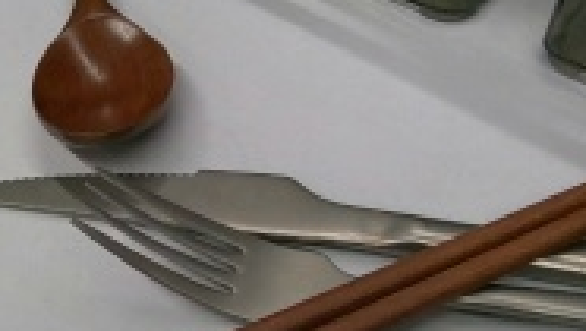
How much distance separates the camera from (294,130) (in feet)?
0.644

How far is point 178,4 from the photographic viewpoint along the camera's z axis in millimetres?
242

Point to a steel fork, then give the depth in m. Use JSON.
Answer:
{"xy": [203, 253], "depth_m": 0.163}

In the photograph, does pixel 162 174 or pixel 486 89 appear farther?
pixel 486 89

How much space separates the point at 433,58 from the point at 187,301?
0.110 m

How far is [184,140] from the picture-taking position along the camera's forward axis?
194 millimetres

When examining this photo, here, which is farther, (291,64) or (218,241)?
(291,64)

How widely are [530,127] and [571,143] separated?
1.1 centimetres

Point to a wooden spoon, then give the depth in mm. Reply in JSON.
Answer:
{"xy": [102, 70], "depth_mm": 197}

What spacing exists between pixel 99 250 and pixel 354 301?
0.066 metres

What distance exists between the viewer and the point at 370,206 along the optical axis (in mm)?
176

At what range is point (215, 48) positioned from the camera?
224 millimetres

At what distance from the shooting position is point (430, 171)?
184mm

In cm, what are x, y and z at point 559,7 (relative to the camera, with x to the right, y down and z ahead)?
(7.2, -4.3, 20.4)

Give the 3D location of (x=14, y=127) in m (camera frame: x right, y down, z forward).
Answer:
(-0.084, -0.012, 0.199)

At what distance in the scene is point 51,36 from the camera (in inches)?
9.10

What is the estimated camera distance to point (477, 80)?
21.0 cm

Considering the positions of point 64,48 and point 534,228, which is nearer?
point 534,228

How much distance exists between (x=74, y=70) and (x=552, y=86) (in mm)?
137
